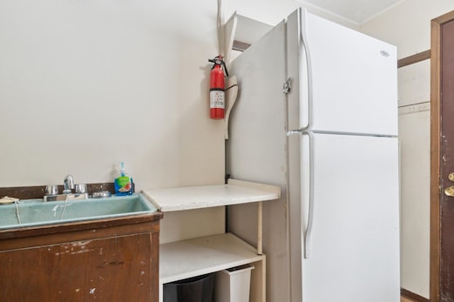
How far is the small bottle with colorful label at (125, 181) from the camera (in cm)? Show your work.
Endpoints: (122, 162), (121, 195)
Real span ≈ 18.4 cm
Span in the image = √((122 − 121)² + (195 − 162)²) = 33 px
Focal length ≈ 250 px
Distance = focal length × real span ÷ span in the image = 250 × 18.4 ÷ 33 = 139.4 cm
